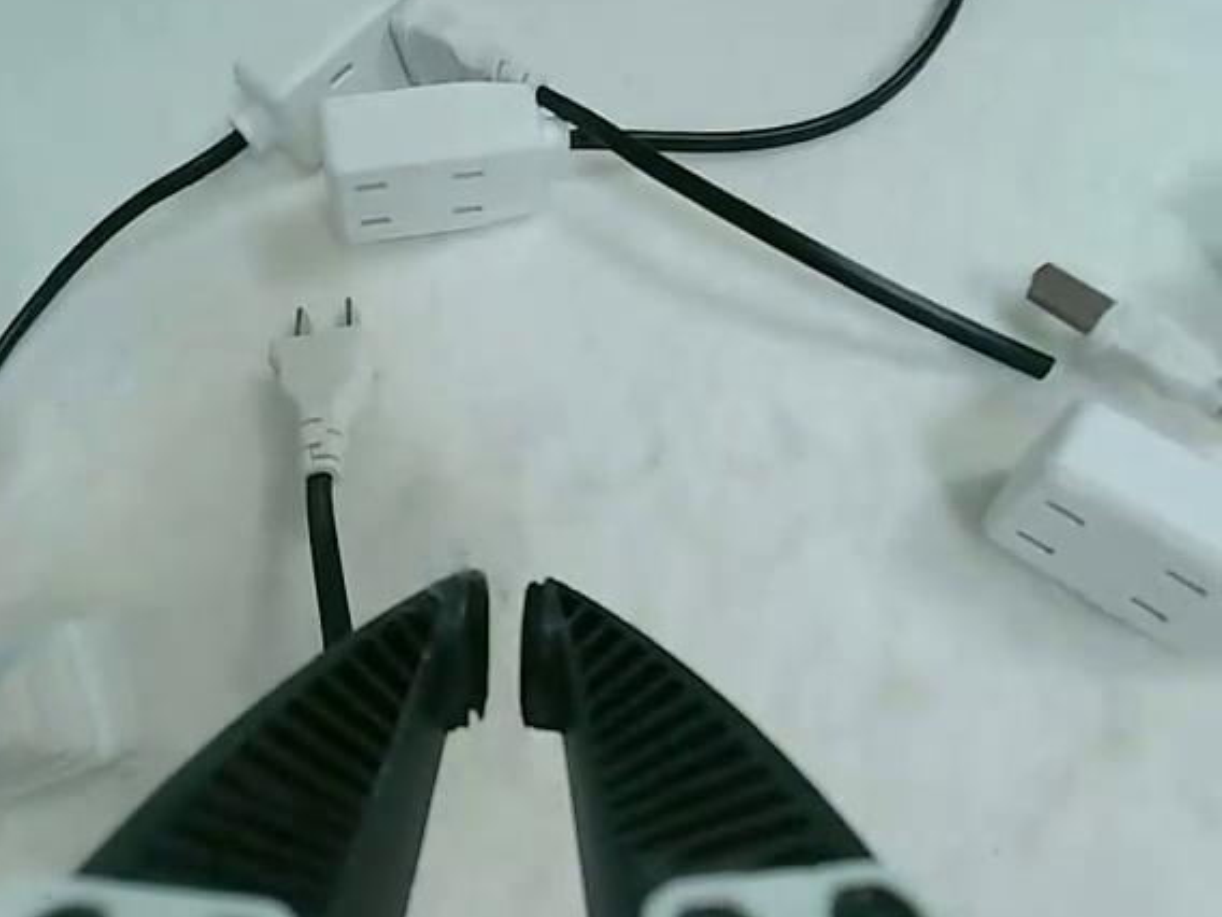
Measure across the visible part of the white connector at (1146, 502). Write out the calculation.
Physical span ≈ 3.3 cm
Edges: (1090, 600), (1181, 443)
Span in pixels = √((1181 − 1090)² + (600 − 443)²) = 181 px
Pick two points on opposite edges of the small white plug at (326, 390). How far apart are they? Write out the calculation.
Physical span ≈ 1.8 cm
Edges: (294, 399), (373, 377)
Span in pixels = √((373 − 294)² + (399 − 377)²) = 82 px
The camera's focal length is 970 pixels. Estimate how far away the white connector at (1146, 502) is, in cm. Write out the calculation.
Depth = focal length × physical span ÷ span in pixels = 970 × 3.3 ÷ 181 = 17.7 cm
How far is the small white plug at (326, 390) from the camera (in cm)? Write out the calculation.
Depth = focal length × physical span ÷ span in pixels = 970 × 1.8 ÷ 82 = 21.3 cm
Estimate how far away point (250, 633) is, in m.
0.202
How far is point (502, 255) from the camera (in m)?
0.226
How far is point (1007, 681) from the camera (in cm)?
18.4
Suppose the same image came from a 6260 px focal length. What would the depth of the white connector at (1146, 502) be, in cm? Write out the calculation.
Depth = focal length × physical span ÷ span in pixels = 6260 × 3.3 ÷ 181 = 114.1 cm
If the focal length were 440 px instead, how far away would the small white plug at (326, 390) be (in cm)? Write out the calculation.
Depth = focal length × physical span ÷ span in pixels = 440 × 1.8 ÷ 82 = 9.7 cm
